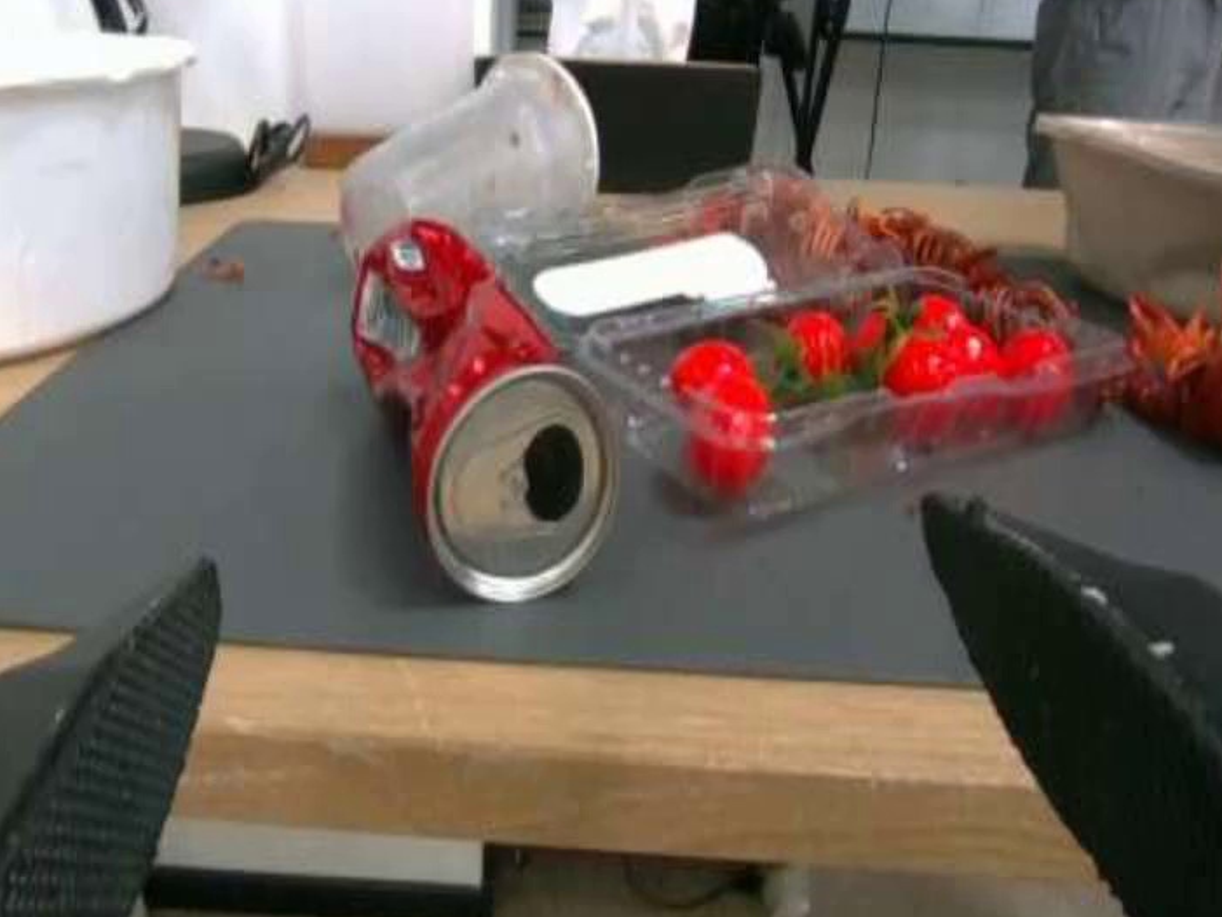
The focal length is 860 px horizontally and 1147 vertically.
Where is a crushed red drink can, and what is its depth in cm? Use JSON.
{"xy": [509, 431], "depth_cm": 22.1}
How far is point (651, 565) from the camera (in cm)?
25.3
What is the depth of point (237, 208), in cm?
62.5
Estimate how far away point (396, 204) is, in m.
0.420
